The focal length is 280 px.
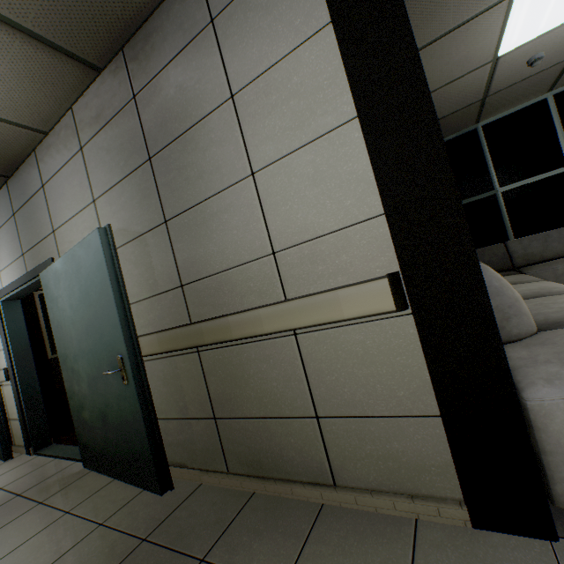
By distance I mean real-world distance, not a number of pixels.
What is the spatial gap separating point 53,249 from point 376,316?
328 centimetres

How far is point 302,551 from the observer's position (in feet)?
4.47

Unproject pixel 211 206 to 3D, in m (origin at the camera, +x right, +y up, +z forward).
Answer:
(-0.47, 0.49, 1.85)

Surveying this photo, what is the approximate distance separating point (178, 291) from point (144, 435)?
3.58 feet

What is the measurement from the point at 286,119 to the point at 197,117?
2.21ft

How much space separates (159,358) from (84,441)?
4.77 ft

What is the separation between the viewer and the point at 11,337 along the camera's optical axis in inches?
148

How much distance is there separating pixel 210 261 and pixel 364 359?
1.14m

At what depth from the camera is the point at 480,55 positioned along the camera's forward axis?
3.23 metres

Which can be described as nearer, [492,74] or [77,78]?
[77,78]

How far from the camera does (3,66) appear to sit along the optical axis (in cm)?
201

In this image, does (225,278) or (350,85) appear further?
(225,278)

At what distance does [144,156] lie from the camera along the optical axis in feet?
6.95

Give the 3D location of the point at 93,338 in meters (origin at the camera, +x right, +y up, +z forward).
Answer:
(-1.58, -0.48, 2.37)

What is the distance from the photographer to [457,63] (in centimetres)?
327

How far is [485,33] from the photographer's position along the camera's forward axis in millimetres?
2906

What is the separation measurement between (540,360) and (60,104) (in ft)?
12.5

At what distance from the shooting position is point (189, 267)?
2.00 meters

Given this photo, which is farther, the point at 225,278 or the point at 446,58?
the point at 446,58

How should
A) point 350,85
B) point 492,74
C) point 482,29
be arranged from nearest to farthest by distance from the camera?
1. point 350,85
2. point 482,29
3. point 492,74

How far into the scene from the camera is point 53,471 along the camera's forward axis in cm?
303

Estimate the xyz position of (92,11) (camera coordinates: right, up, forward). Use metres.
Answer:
(-1.22, 1.74, 1.81)

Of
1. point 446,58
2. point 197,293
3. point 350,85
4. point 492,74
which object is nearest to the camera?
point 350,85
